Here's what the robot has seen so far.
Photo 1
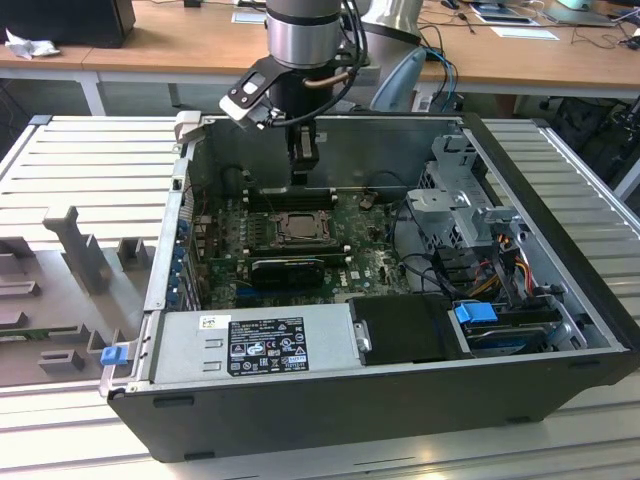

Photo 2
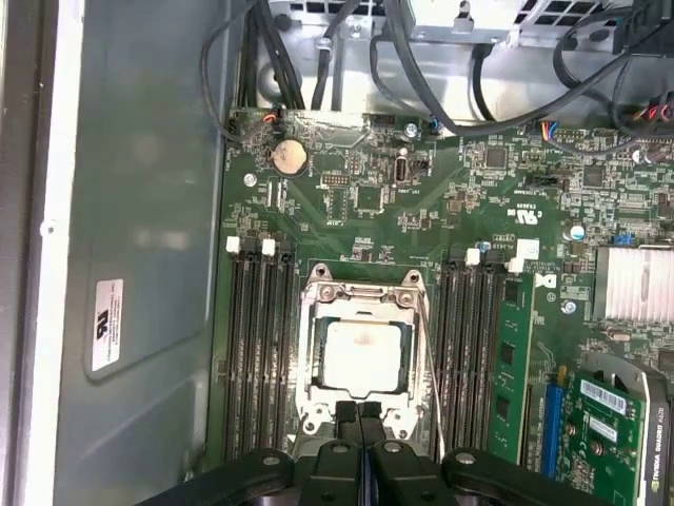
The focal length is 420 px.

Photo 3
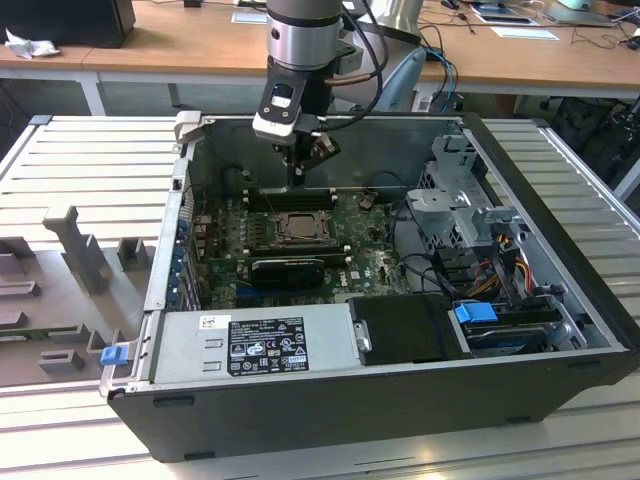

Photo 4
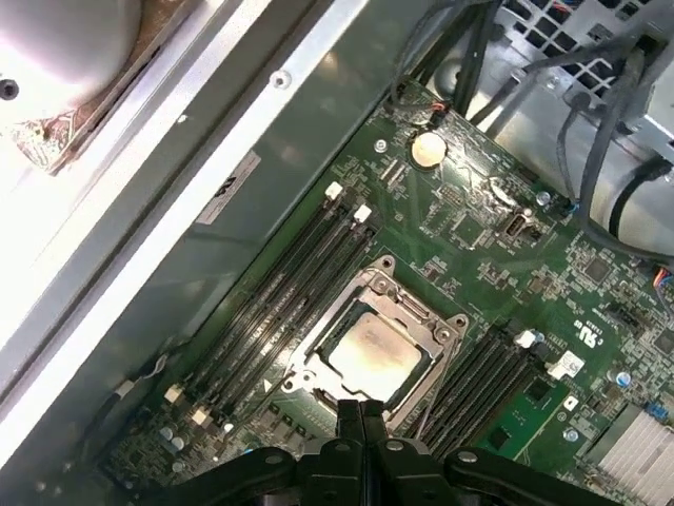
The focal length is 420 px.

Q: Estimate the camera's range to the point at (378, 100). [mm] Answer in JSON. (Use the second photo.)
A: {"value_mm": 263}
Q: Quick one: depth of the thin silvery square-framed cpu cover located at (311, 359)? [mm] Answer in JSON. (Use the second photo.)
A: {"value_mm": 244}
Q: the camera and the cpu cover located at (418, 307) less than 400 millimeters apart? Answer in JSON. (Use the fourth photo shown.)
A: {"value": true}
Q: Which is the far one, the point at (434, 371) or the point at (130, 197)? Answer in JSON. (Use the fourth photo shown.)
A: {"value": "point at (434, 371)"}
